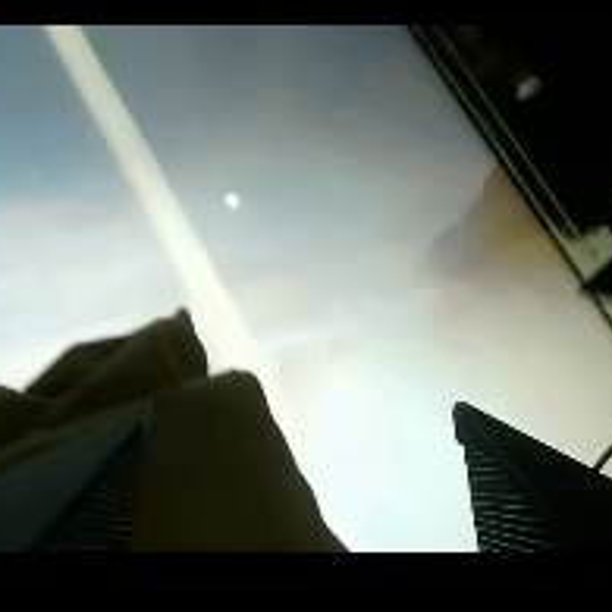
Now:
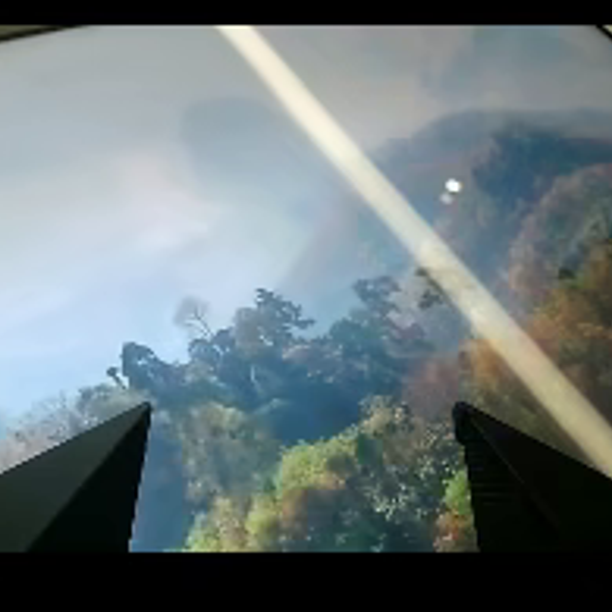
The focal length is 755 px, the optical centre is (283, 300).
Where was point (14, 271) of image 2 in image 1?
out of view
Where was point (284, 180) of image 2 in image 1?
out of view
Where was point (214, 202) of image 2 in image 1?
out of view
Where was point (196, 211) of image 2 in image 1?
out of view
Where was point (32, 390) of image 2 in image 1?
out of view
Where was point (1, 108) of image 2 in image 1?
out of view
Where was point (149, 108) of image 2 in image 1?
out of view
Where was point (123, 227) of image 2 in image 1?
out of view
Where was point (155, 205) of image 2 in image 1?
out of view
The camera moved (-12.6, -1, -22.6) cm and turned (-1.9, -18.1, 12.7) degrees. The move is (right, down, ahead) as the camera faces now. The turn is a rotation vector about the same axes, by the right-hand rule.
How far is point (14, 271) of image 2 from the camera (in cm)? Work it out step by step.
Match in image 1: out of view, so can't triangulate
Depth ≈ 58.7 cm
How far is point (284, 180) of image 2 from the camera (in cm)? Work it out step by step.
Match in image 1: out of view, so can't triangulate
Depth ≈ 68.7 cm
